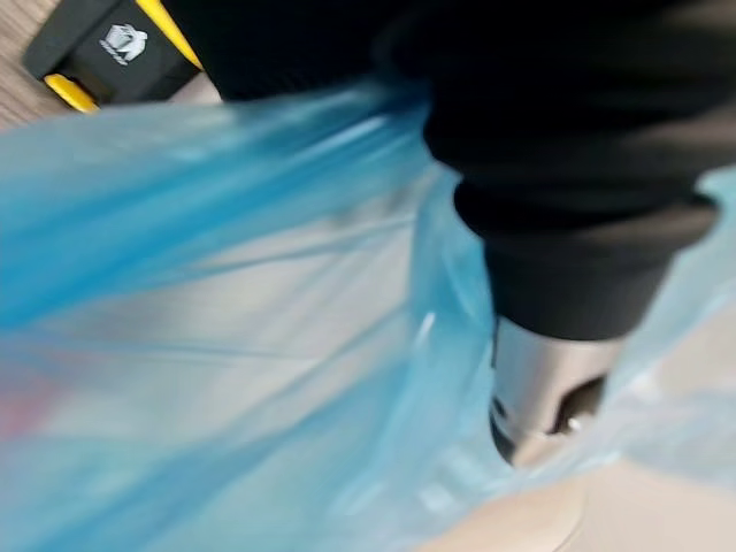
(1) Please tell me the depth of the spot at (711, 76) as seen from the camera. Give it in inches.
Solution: Roughly 4.5 in from the viewpoint.
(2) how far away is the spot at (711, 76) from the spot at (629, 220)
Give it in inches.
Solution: Around 3.4 in.
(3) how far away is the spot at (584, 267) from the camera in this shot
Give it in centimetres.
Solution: The spot at (584, 267) sits about 8.4 cm away.
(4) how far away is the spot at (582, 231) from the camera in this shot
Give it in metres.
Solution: The camera is 0.078 m from the spot at (582, 231).
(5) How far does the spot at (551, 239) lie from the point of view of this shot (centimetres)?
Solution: It's 8.0 cm away.
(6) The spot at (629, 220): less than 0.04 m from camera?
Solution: nope
